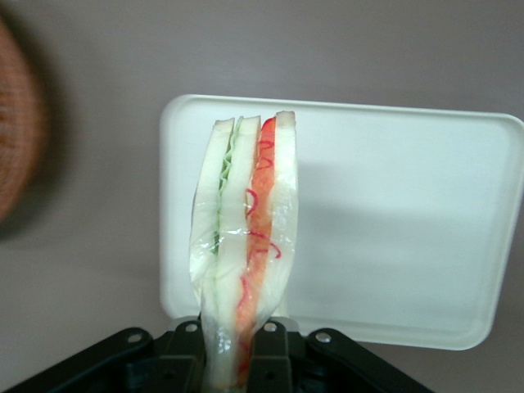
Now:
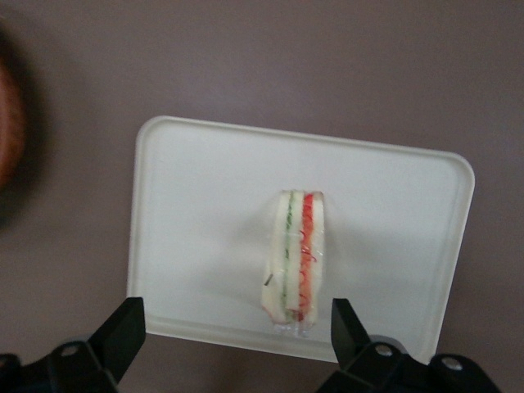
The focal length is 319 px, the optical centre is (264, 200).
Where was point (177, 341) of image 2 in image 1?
hidden
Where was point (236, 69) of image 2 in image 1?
[265, 38]
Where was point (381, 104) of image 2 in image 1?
[425, 65]
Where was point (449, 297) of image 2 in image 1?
[503, 268]
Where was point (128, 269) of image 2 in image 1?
[164, 258]
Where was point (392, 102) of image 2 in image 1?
[437, 62]
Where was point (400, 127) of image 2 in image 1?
[446, 89]
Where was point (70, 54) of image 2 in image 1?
[88, 35]
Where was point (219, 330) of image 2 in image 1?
hidden
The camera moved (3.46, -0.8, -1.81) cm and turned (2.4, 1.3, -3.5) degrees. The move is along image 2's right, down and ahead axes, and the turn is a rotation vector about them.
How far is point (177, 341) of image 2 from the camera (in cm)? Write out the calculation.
In image 1: hidden, so can't triangulate
Depth by eye ≈ 40.3 cm
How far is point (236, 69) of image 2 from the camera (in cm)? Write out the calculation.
In image 1: (265, 38)
Lens distortion: small
Without the rotation = (265, 38) rotated by (-2.4, -1.3, 3.5) degrees = (267, 55)
Parallax in x = 267 − 236 = 31 px
Pixels from centre = 267 − 264 = 3 px
Depth = (focal length × move right − pixels from centre × move ahead) ÷ parallax = (319 × 3.46 − 3 × (-1.81)) ÷ 31 = (1103.74 − (-5.43)) ÷ 31 = 1109.17 ÷ 31 = 35.8 cm
